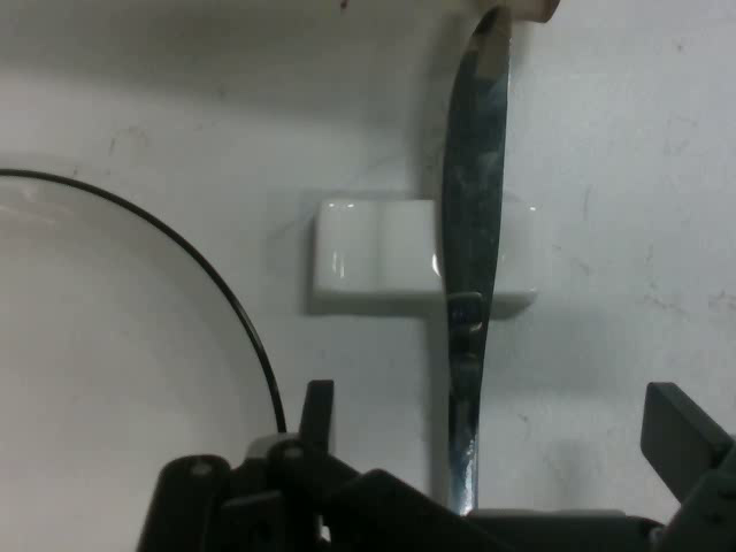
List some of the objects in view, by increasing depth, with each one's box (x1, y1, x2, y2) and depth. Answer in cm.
1. silver knife: [442, 8, 512, 514], 21.6 cm
2. white plate: [0, 177, 276, 552], 22.5 cm

